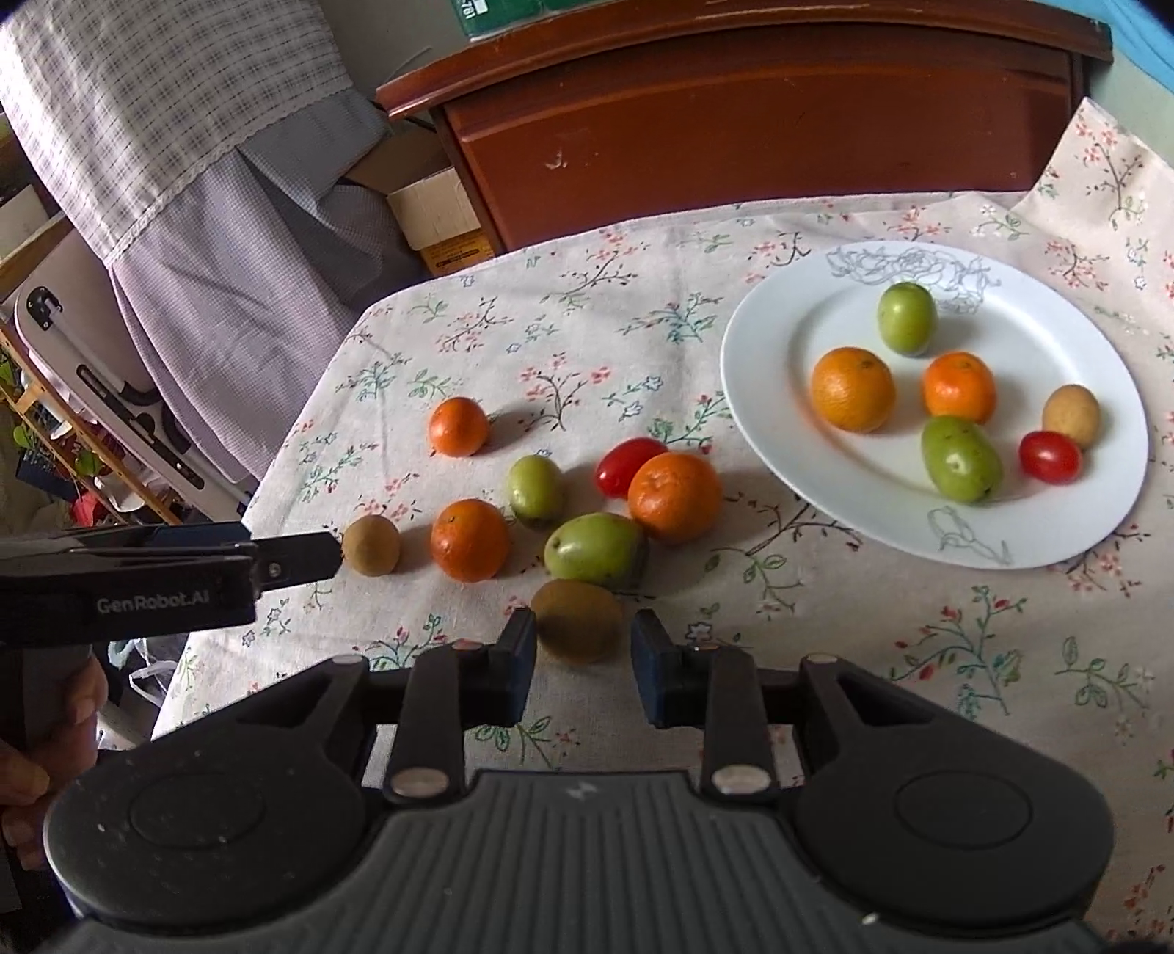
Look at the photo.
Do you know how wide the green fruit is (centimetres)? Answer in JSON.
Answer:
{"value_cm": 2.4}
distance camera the green fruit
(in centimetres) Answer in JSON.
Answer:
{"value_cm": 18.0}
Estimate the true distance between the red tomato near (628, 467) and the larger orange near (676, 497). (in centimetres) Answer in JSON.
Answer:
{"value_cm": 3.3}
From the camera's point of view, is the brown kiwi or the dark wooden cabinet farther away? Answer in JSON.
Answer:
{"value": "dark wooden cabinet"}
In this image, is the lone orange near (459, 426) narrower than 2 cm? Answer in JSON.
Answer:
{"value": false}
Depth to the larger orange near (676, 497), please. (in centimetres) Answer in JSON.
Answer:
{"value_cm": 18.2}
